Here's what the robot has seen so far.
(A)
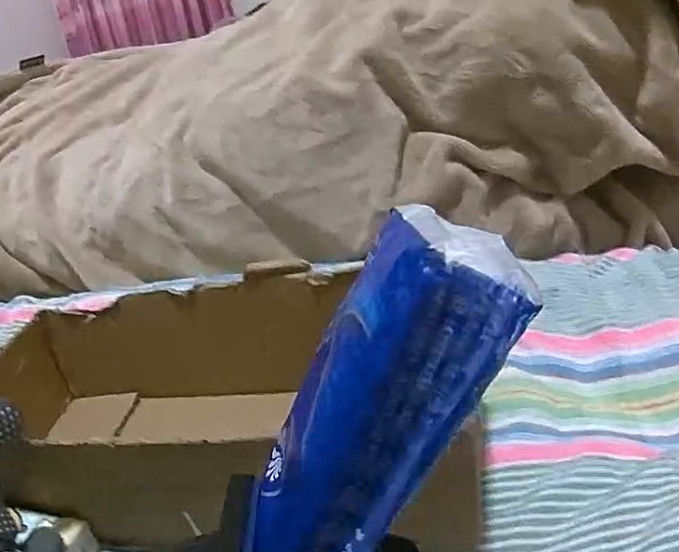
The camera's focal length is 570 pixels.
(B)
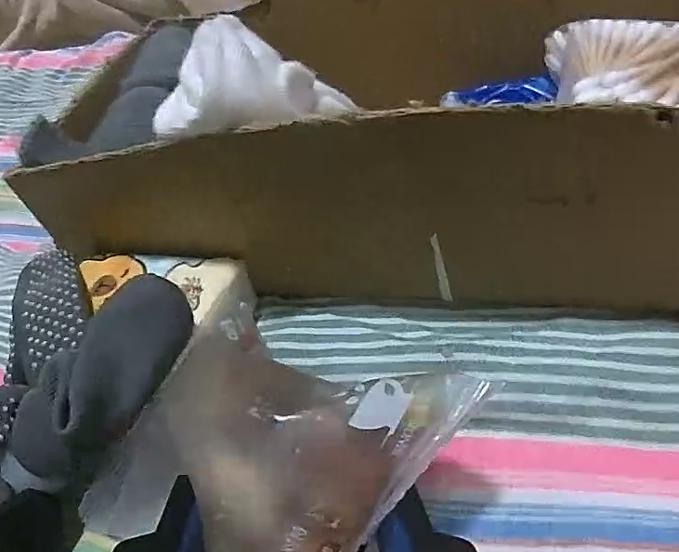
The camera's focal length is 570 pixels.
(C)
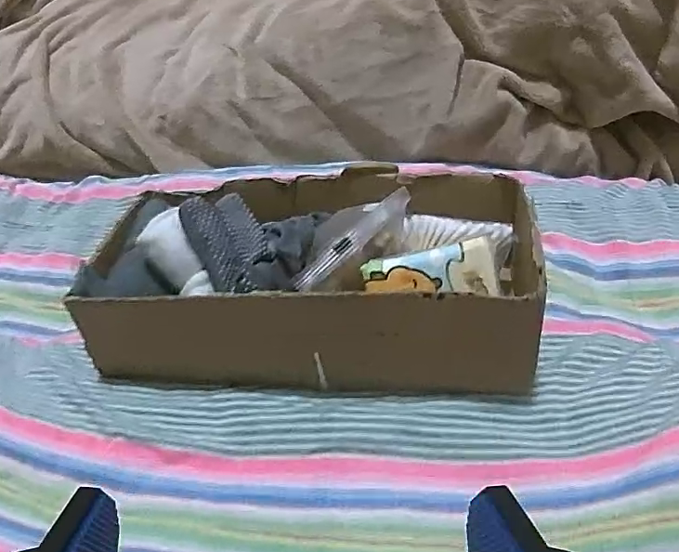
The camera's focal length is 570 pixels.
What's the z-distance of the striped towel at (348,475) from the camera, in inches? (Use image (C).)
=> Somewhere near 10.4 inches.
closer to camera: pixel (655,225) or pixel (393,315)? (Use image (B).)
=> The closer one is pixel (655,225).
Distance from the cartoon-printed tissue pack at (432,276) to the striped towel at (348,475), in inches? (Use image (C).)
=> Roughly 4.1 inches in a straight line.
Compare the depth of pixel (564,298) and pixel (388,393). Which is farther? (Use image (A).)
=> My answer is pixel (564,298).
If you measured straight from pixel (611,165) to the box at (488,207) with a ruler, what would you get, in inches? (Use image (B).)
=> Around 1.3 inches, point to point.
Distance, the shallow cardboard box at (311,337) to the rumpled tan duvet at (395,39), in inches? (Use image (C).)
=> About 11.1 inches, straight-line.
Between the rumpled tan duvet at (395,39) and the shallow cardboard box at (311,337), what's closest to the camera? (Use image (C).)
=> the shallow cardboard box
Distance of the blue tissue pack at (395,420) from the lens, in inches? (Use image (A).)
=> About 3.0 inches.
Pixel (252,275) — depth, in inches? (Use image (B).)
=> About 7.2 inches.
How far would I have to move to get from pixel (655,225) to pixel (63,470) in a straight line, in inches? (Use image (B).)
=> That's roughly 6.4 inches.
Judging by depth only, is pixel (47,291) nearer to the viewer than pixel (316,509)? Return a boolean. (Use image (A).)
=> False
